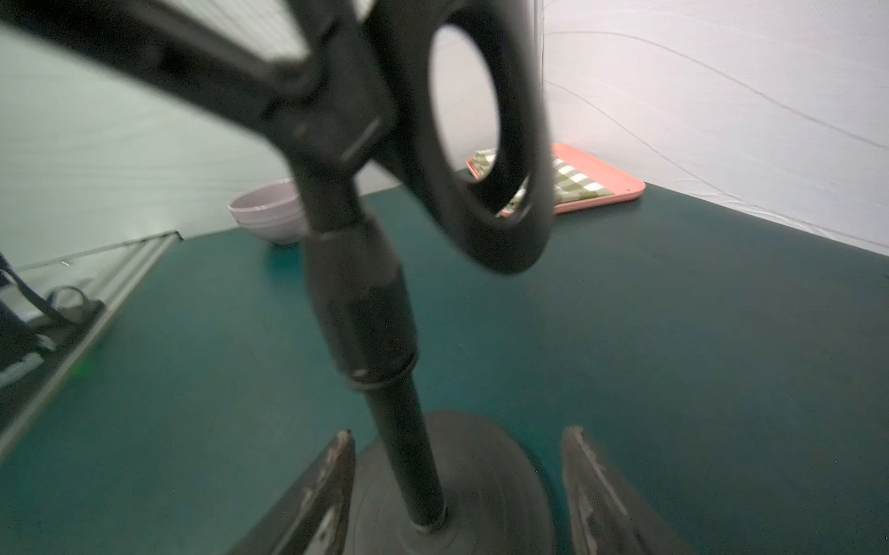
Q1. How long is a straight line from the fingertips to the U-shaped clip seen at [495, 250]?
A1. 2.4in

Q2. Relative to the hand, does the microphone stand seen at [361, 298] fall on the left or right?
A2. left

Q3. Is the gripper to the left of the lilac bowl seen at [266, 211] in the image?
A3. no

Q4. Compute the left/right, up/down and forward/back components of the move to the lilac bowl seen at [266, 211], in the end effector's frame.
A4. left by 10.0in, down by 1.2in, forward by 13.5in

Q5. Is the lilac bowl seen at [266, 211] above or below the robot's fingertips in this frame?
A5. above

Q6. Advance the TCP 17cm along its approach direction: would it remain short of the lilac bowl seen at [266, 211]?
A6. yes

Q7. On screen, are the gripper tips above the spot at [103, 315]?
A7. no

